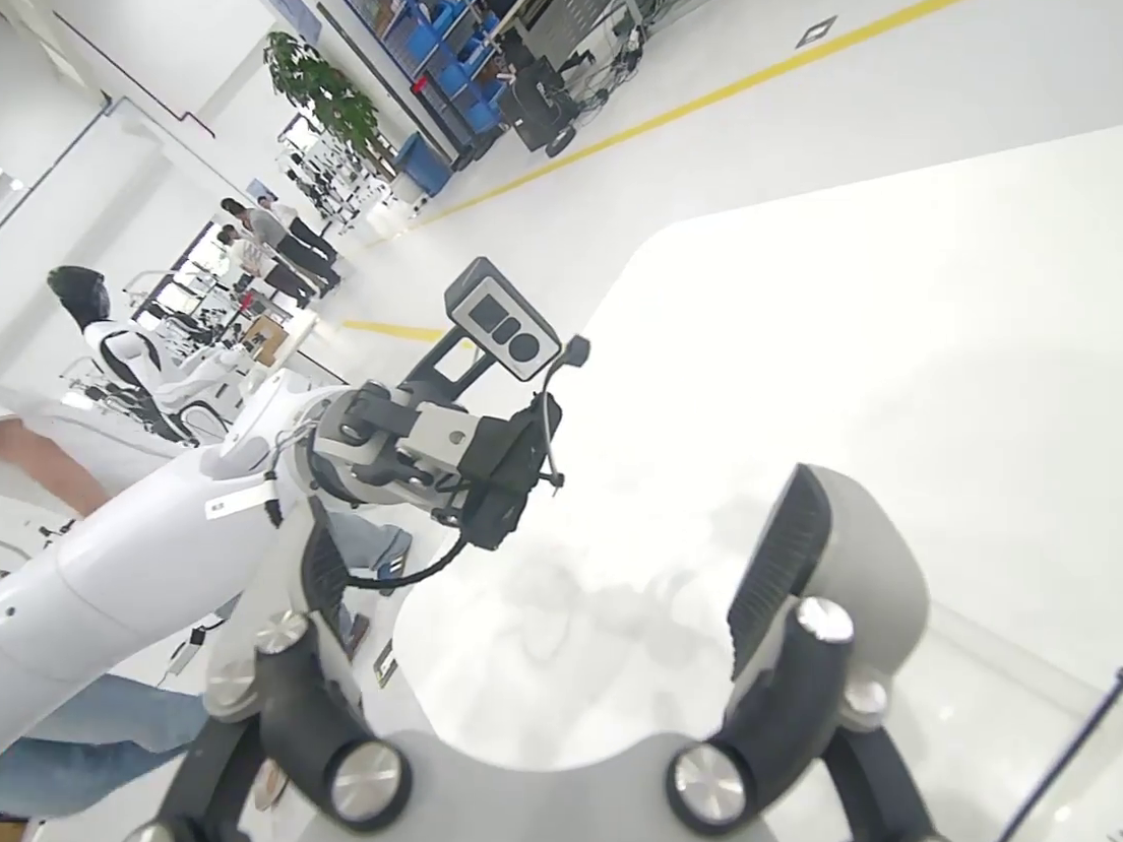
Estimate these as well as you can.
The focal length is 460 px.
What does the leafy plant at x=306, y=77 measure across, in feet?
1.6 feet
Let me know the depth of the leafy plant at x=306, y=77. [feet]
14.5 feet
